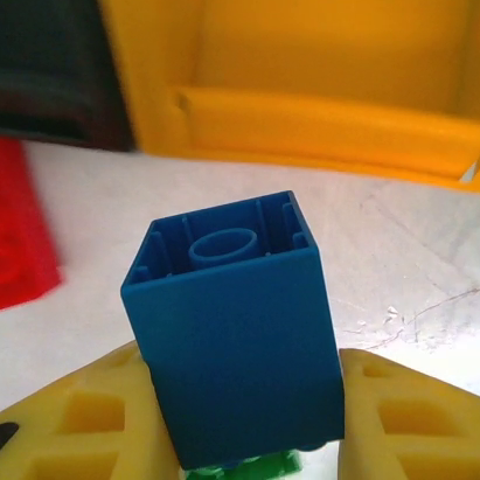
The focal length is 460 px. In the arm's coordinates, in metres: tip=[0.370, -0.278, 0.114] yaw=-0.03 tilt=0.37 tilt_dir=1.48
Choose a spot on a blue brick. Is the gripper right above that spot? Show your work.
Blue brick: at (232, 340)
Spot straight below the gripper: (258, 374)
Offset right in the picture ~ -0.004 m
Offset up in the picture ~ 0.015 m
Picture right, in the arm's axes = (cos(yaw), sin(yaw)) = (cos(-0.03), sin(-0.03)) = (1.000, -0.030)
Picture up, in the arm's axes = (-sin(yaw), cos(yaw)) = (0.030, 1.000)
Move = offset right * picture right + offset up * picture up = -0.004 * (1.000, -0.030) + 0.015 * (0.030, 1.000) = (-0.004, 0.015) m
Target = tip + move = (0.370, -0.278) + (-0.004, 0.015) = (0.366, -0.263) m
Distance to move = sqrt((-0.004)**2 + 0.015**2) = 0.016 m
Lined up (within 0.02 m)? 0.016 < 0.02, so yes
